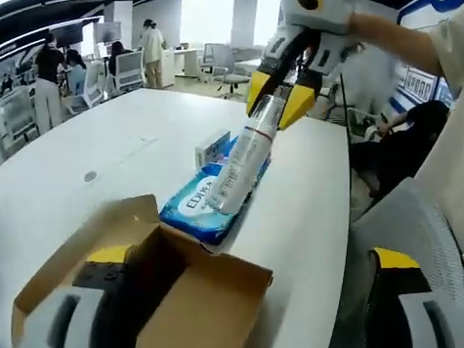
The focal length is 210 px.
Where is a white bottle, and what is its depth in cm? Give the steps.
Position in the image: (234, 183)
Edge pixels: (220, 211), (278, 97)
Size in the image = √((278 - 220)² + (211 - 97)²) = 128 px
Real size ≈ 12.1 cm
Distance from the camera = focal length · real size / size in the image = 210 · 12.1 / 128 = 19.9 cm
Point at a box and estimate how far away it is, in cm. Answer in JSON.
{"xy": [199, 326], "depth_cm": 19.3}
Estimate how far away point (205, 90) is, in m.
3.60
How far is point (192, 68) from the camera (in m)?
4.23
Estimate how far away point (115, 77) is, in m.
2.28
